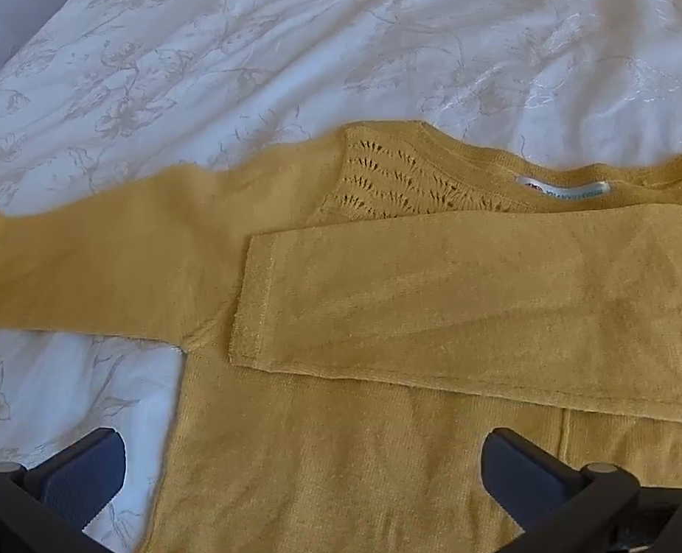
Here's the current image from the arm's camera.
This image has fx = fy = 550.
1. Pixel <283, 170> is how far from the camera, in cm? Number only.
35.4
2. The mustard-yellow knit sweater located at <374, 451> is how far from the camera, in cm? Number only.
24.4
3. Pixel <225, 135> is how far from the camera, in cm? Number only.
39.9
